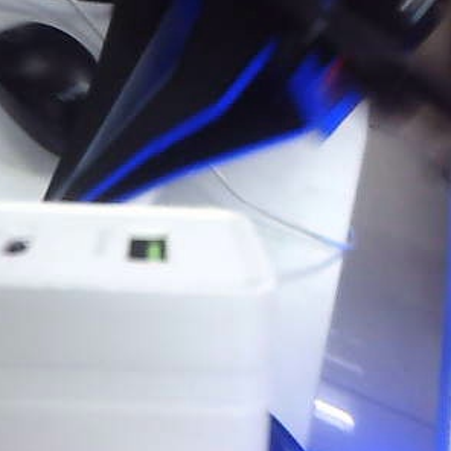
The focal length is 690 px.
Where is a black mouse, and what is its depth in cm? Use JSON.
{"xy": [35, 70], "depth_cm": 40.5}
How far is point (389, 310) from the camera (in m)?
0.47
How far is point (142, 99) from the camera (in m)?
0.20
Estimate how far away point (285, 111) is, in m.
0.21
